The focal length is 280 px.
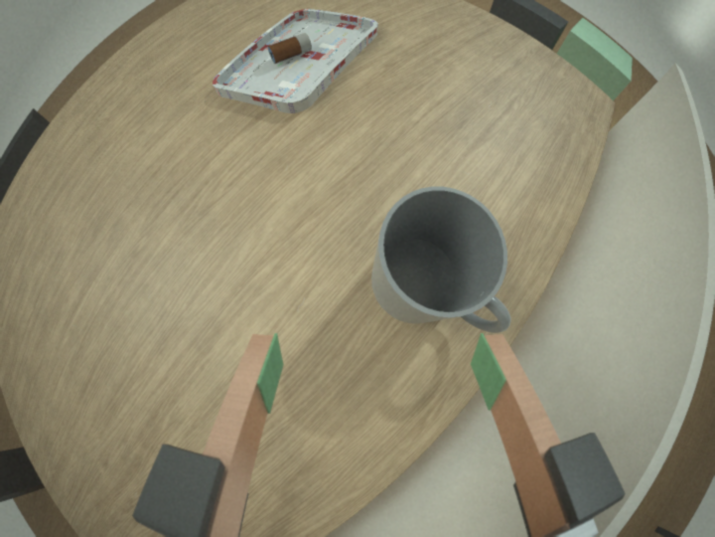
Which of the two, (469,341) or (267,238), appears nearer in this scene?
(469,341)

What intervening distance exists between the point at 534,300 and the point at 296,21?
0.59m

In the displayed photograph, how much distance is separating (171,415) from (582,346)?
425mm

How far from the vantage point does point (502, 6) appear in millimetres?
1209

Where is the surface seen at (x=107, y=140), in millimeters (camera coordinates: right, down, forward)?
(-450, -230, 332)

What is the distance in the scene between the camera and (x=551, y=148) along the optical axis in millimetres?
313

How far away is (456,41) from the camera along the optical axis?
1.201ft

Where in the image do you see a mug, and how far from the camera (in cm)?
(441, 260), 27.3 cm

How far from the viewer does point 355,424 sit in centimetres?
24.2

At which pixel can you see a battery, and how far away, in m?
(289, 48), 0.322 m

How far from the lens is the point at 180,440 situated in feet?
0.77

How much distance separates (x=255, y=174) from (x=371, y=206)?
0.461 ft

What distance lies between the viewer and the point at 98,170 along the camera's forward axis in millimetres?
318

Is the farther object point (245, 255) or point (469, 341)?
point (245, 255)

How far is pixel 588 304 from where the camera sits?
8.79 inches

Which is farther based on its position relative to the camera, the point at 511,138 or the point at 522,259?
the point at 511,138

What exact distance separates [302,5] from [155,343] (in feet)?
2.16

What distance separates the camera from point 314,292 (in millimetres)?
271

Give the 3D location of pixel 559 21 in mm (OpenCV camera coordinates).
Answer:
(1435, -1752, 1083)
